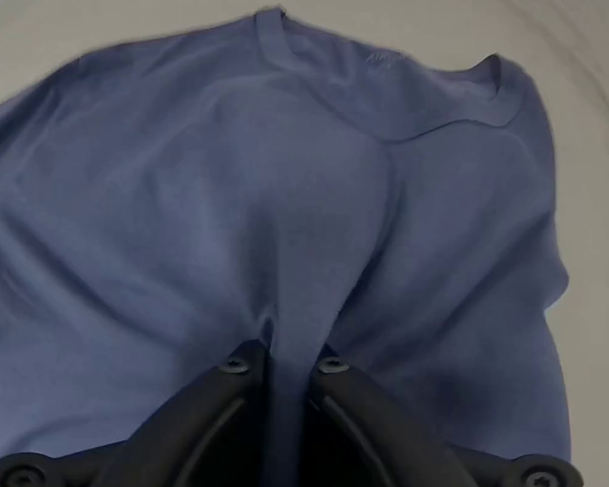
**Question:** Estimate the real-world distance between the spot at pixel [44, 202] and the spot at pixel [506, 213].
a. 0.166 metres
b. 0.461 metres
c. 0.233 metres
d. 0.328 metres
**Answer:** c

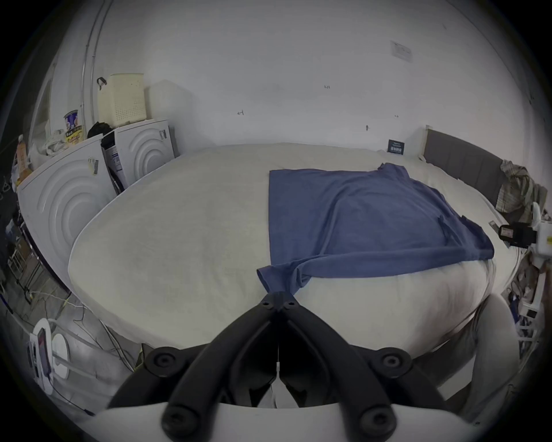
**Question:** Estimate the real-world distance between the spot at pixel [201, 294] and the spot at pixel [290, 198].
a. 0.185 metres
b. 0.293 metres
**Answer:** b

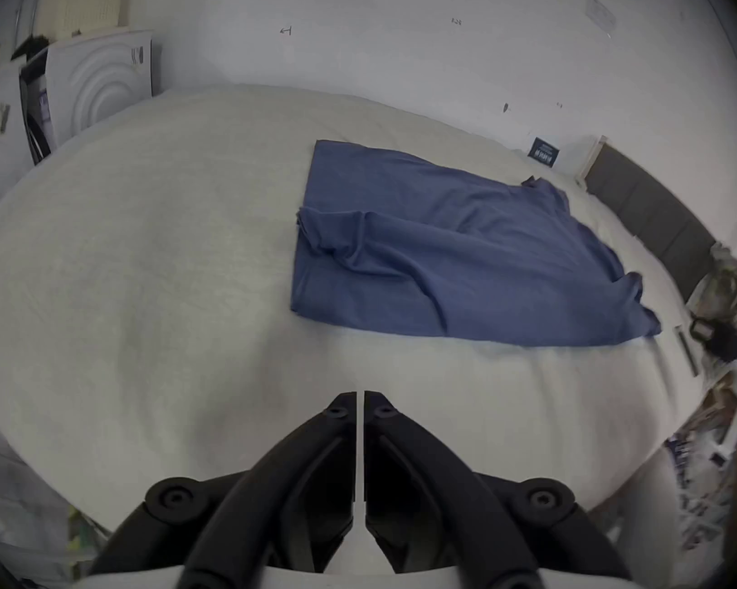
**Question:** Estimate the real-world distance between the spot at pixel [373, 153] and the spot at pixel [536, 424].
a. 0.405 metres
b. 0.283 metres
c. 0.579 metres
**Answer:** a

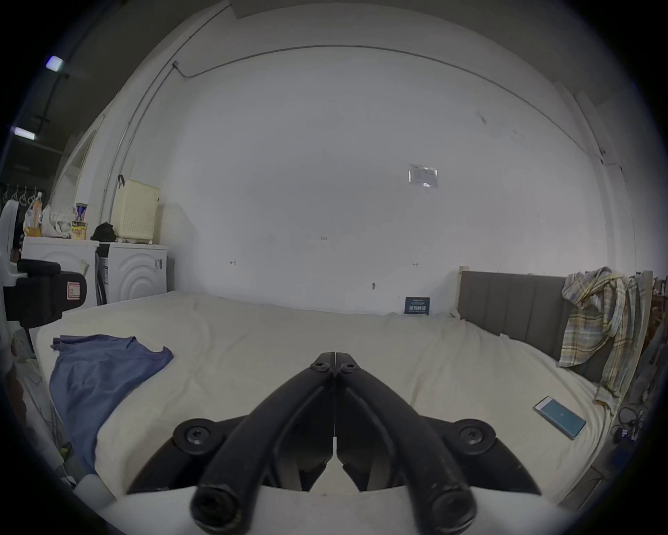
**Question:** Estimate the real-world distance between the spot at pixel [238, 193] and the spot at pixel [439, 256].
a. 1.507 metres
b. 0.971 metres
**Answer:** a

